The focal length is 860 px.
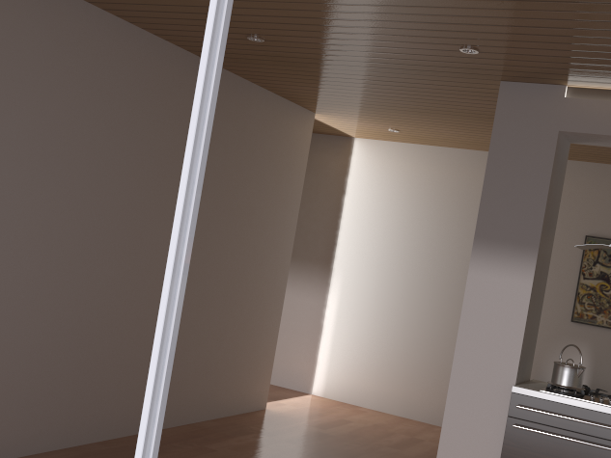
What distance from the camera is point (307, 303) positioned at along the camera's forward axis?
29.3 ft

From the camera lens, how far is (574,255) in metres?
7.75

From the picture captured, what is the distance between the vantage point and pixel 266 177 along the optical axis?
714 centimetres

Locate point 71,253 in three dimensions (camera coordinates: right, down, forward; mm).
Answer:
(-1411, 148, 5245)

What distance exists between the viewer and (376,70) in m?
5.54

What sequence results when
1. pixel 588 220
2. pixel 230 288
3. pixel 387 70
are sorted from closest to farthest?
pixel 387 70 → pixel 230 288 → pixel 588 220

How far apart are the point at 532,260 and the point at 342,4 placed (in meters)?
1.91

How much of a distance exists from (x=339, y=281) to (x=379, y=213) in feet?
2.67

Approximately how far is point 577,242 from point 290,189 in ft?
8.79

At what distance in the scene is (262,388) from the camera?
24.8ft

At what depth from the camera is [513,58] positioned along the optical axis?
4.63 meters

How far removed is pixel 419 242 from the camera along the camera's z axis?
27.7 feet

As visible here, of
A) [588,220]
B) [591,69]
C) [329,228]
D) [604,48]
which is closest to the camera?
[604,48]

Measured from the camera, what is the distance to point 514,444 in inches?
192

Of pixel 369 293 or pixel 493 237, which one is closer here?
pixel 493 237

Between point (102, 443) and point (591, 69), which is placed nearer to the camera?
point (591, 69)

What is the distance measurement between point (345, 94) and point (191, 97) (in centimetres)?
121

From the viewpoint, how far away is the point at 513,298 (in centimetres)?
504

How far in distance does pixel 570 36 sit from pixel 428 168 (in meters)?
4.45

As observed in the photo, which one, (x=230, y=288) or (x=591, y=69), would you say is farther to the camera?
(x=230, y=288)

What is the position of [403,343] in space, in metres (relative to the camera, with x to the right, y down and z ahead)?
(0.98, 1.14, 8.41)

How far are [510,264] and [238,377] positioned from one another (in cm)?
295

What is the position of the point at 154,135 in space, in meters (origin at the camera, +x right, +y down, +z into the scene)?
(-1.00, -0.62, 5.79)
